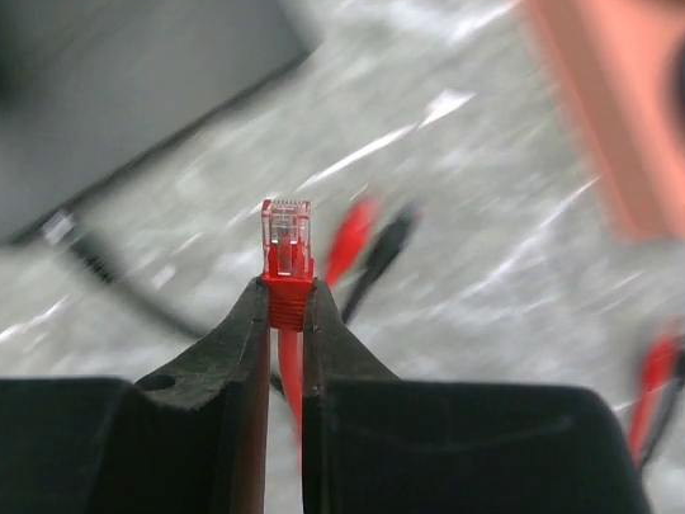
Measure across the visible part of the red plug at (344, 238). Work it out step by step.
Actual span ≈ 1.5 cm
Endpoints: (335, 234), (363, 248)
Apparent span = √((363 - 335)² + (248 - 234)²) = 31 px
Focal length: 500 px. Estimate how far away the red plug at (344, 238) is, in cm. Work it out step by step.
Distance from the camera = focal length × actual span / apparent span = 500 × 1.5 / 31 = 24.2 cm
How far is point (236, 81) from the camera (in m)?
0.23
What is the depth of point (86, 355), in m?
0.22
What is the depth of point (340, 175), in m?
0.24
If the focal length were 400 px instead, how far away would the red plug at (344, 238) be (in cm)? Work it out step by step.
Distance from the camera = focal length × actual span / apparent span = 400 × 1.5 / 31 = 19.4 cm
